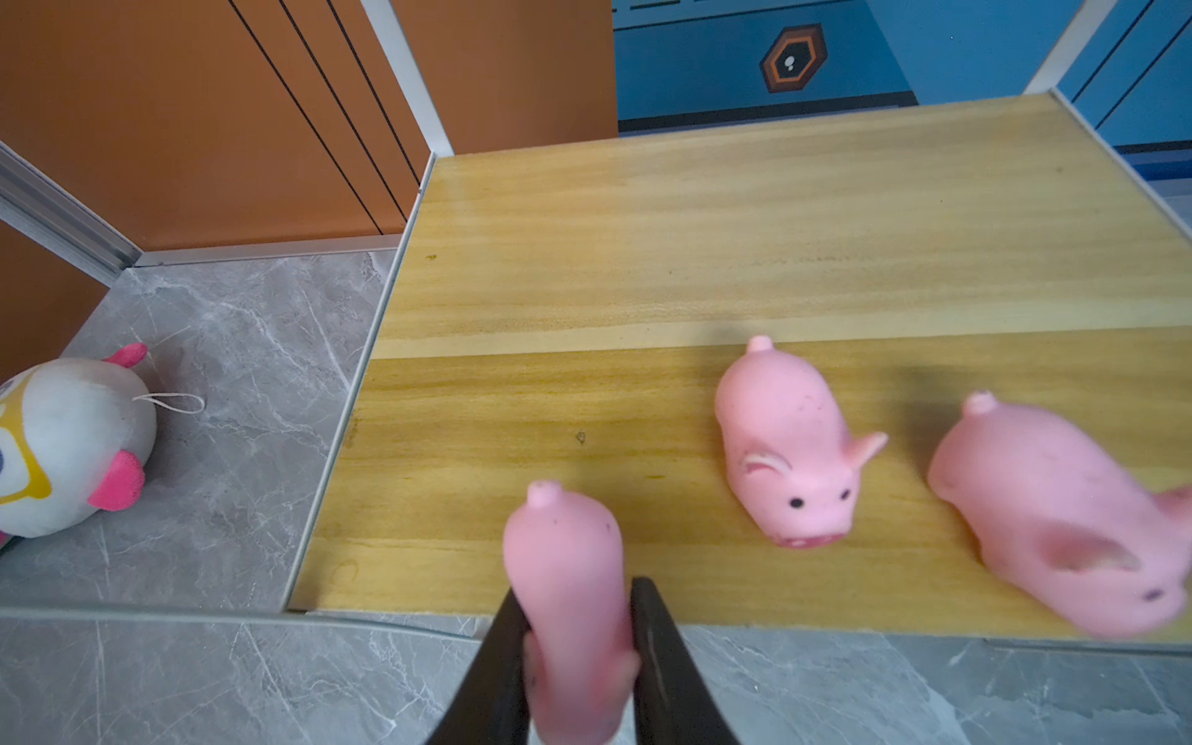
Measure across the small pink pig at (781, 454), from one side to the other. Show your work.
Real size ≈ 3.3 cm
Edge pixels: (740, 498), (833, 399)
Size in pixels = √((833 − 740)² + (498 − 399)²) = 136 px
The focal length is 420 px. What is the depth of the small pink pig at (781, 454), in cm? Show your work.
Depth = focal length × real size / size in pixels = 420 × 3.3 / 136 = 10.2 cm
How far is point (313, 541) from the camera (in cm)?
12.9
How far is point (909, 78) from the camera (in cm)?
32.5
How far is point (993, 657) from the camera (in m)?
0.220
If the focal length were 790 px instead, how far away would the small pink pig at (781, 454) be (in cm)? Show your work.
Depth = focal length × real size / size in pixels = 790 × 3.3 / 136 = 19.2 cm
